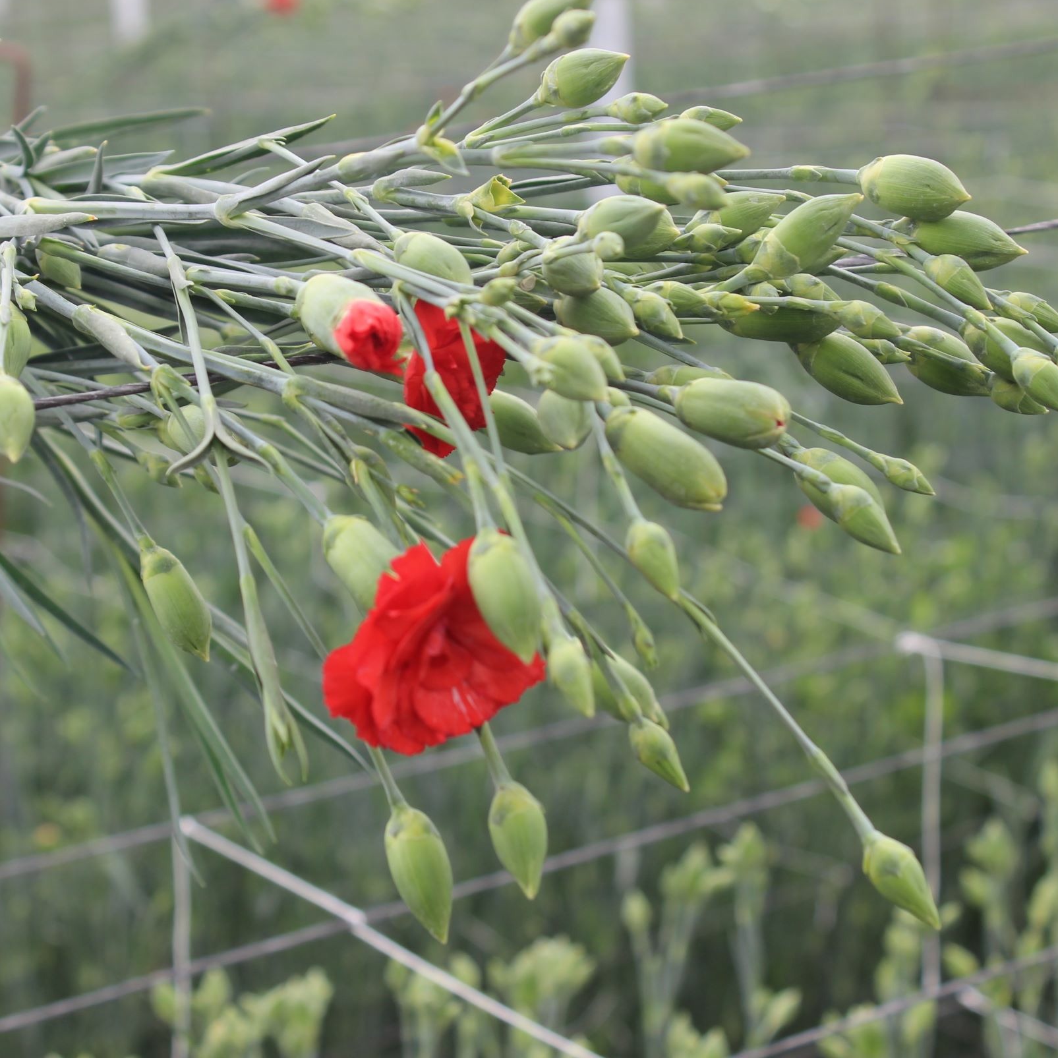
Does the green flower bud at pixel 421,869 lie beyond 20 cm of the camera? yep
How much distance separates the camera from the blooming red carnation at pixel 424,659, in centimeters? about 44.1 cm
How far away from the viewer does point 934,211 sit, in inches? about 19.2 in
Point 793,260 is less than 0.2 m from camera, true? nope
